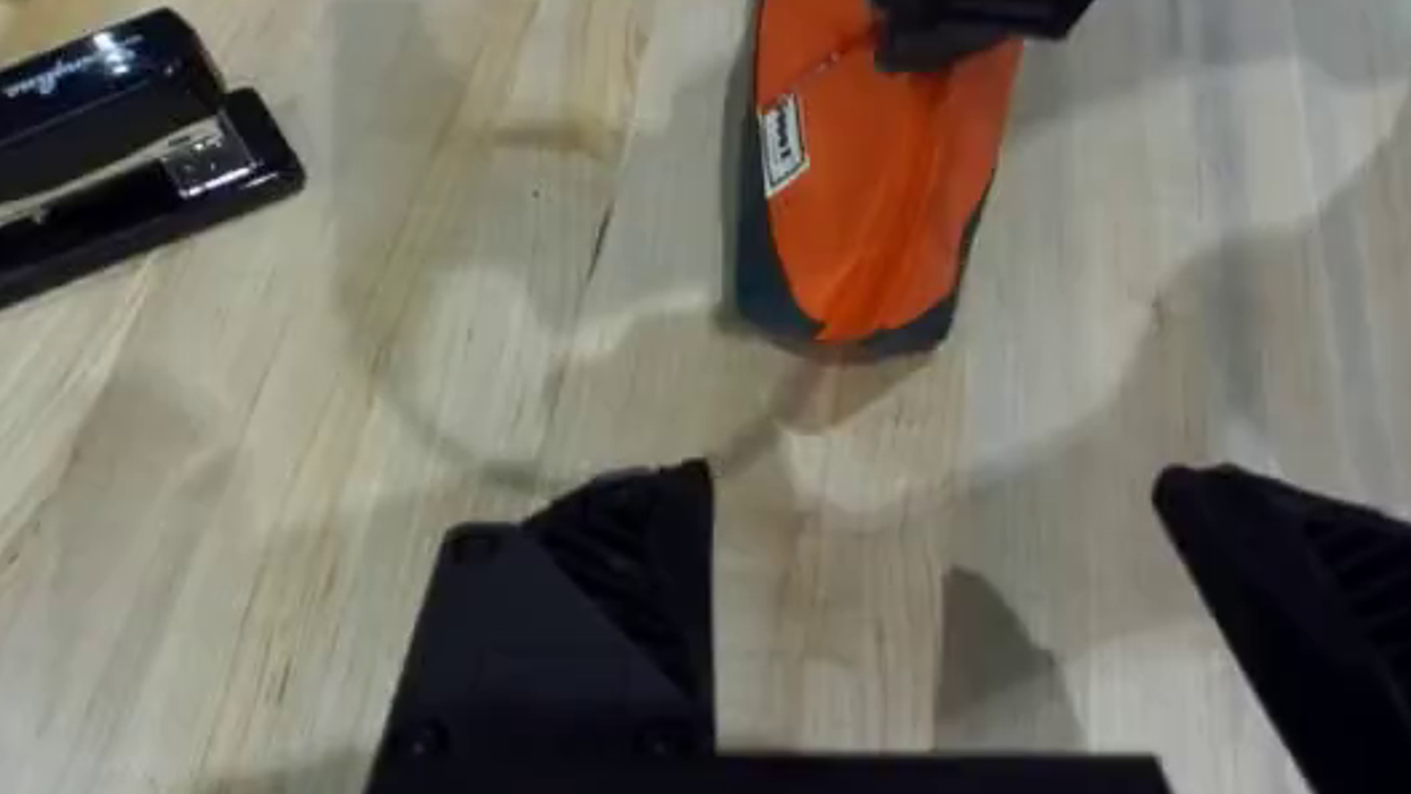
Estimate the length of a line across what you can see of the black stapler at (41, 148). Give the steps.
Real size: about 6.5 cm
Edge pixels: (11, 68), (89, 270)
Size in the image = sqrt((89 - 11)^2 + (270 - 68)^2) = 217 px
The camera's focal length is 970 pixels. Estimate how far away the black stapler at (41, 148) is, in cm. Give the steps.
Depth = focal length * real size / size in the image = 970 * 6.5 / 217 = 29.1 cm
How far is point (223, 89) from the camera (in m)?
0.301
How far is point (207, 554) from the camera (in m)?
0.285
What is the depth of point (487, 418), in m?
0.314
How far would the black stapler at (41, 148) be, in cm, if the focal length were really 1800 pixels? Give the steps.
Depth = focal length * real size / size in the image = 1800 * 6.5 / 217 = 53.9 cm
